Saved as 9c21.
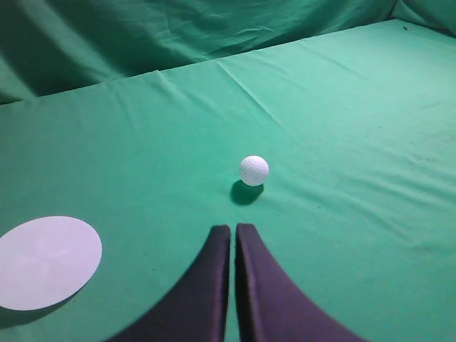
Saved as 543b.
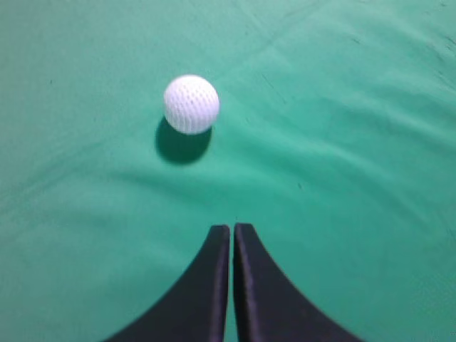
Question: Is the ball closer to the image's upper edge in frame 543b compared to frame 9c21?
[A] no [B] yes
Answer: [B] yes

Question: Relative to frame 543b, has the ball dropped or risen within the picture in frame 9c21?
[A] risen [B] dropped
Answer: [B] dropped

